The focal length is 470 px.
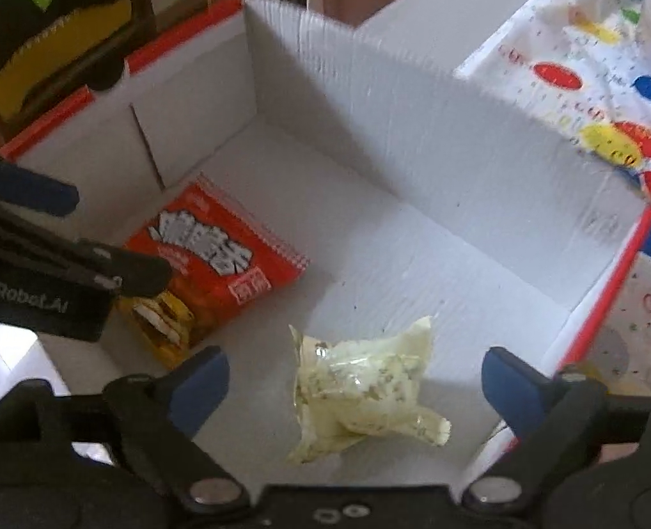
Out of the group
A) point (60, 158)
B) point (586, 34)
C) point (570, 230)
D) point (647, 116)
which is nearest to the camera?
point (570, 230)

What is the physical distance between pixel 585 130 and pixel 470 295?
0.185 meters

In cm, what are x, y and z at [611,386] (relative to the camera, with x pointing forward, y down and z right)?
(22.3, 7.0, 15.6)

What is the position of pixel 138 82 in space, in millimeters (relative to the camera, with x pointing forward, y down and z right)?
(243, -101, -108)

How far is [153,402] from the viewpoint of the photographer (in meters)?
0.084

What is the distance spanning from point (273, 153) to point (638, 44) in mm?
398

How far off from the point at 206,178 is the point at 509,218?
0.185m

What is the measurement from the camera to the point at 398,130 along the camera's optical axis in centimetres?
25.4

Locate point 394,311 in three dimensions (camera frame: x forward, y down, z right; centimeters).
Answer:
(25.7, 2.6, 3.7)

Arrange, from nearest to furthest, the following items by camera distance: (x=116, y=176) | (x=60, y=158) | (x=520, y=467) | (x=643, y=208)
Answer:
(x=520, y=467), (x=643, y=208), (x=60, y=158), (x=116, y=176)

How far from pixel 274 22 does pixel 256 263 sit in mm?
146

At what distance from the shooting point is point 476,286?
0.260 m

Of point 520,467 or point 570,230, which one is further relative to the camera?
point 570,230

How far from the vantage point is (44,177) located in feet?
0.639

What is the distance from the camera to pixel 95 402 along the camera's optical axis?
0.085 metres

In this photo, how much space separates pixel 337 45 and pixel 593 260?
0.577ft

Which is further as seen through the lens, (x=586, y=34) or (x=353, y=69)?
(x=586, y=34)

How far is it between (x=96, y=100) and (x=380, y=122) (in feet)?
0.526

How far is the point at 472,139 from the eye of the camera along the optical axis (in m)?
0.220

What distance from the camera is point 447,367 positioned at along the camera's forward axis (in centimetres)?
23.8

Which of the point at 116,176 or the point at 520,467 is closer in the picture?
the point at 520,467

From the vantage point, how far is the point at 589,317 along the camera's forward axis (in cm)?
14.4

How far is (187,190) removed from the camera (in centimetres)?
28.1
